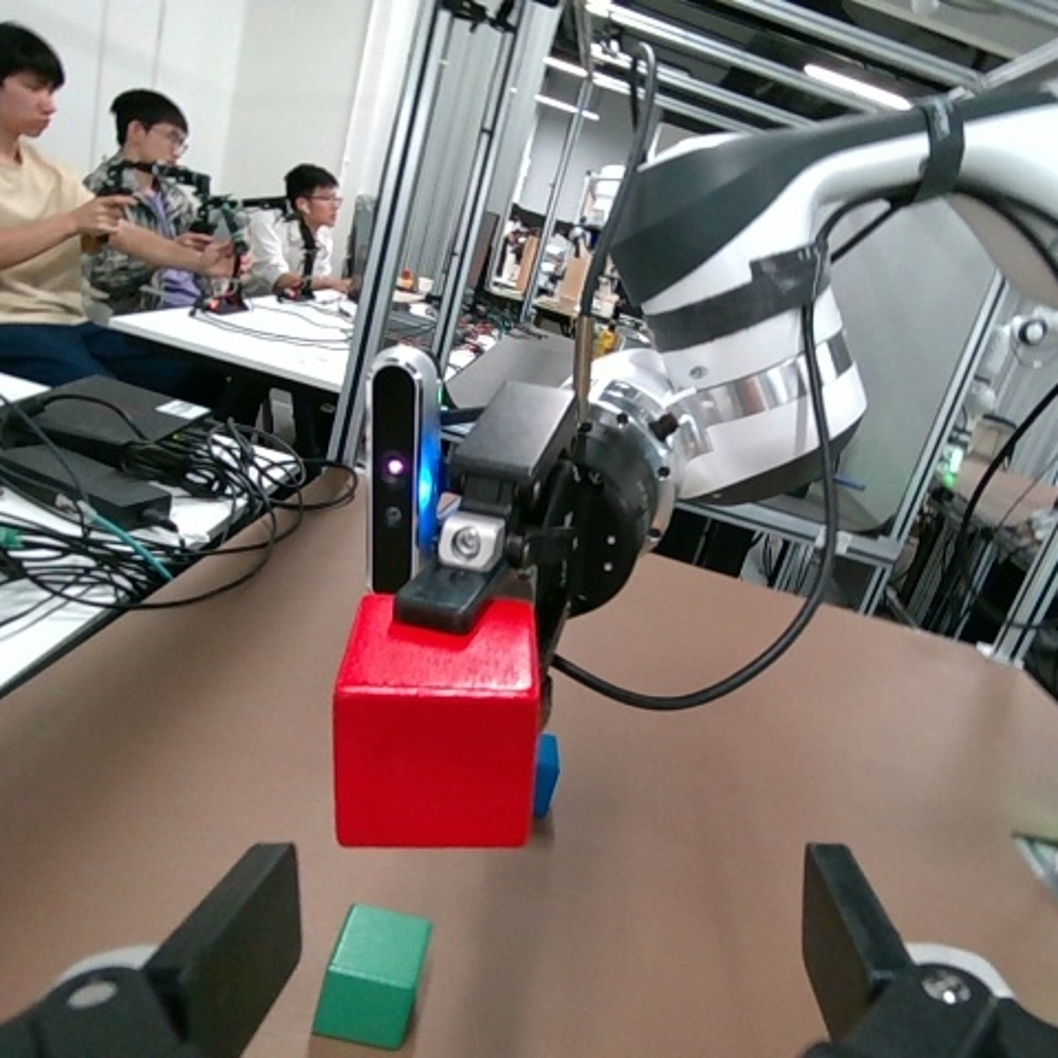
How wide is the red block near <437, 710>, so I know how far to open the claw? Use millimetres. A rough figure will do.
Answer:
Roughly 73 millimeters.
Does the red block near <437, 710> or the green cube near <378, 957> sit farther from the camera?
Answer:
The green cube.
